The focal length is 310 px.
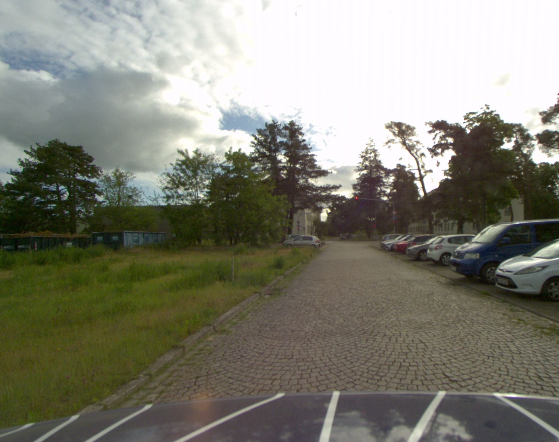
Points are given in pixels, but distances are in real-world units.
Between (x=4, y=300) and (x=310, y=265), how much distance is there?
1189 cm

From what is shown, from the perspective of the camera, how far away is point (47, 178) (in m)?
59.5

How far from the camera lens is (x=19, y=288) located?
10.9 meters

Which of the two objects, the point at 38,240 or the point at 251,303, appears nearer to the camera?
the point at 251,303

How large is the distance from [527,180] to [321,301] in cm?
6838

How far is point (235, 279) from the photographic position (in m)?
10.4

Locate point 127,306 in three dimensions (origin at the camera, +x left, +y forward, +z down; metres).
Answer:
(3.15, 7.42, 1.87)

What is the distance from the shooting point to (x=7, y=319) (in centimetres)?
720

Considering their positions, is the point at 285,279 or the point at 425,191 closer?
the point at 285,279

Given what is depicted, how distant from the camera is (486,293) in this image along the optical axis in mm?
7933

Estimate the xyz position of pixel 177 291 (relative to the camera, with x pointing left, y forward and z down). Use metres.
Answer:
(2.47, 8.54, 1.82)

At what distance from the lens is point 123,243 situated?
2688cm

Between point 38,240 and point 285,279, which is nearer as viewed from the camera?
point 285,279

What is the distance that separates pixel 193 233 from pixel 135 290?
21066 millimetres

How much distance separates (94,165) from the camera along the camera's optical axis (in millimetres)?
68708

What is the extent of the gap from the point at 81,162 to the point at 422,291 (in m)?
70.4

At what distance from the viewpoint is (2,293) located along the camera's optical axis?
978 centimetres

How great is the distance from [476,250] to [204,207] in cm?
2521

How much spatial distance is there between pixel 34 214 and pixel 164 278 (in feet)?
175

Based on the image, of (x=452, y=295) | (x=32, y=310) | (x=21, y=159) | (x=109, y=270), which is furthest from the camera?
(x=21, y=159)

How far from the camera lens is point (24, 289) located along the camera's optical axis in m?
10.4

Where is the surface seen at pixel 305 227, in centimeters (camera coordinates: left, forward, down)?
(-680, 7280, 144)

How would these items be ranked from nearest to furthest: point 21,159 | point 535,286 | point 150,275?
point 535,286
point 150,275
point 21,159
